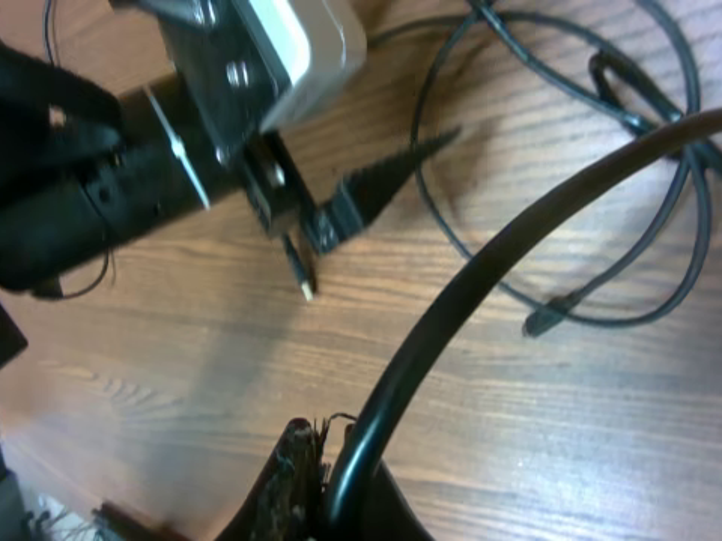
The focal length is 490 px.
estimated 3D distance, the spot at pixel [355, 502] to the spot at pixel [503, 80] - 24 cm
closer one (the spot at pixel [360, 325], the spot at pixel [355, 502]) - the spot at pixel [355, 502]
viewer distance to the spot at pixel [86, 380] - 61 cm
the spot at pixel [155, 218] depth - 19 cm
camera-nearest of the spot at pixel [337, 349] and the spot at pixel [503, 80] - the spot at pixel [503, 80]
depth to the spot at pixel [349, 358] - 35 cm
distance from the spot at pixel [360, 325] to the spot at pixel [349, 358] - 3 cm
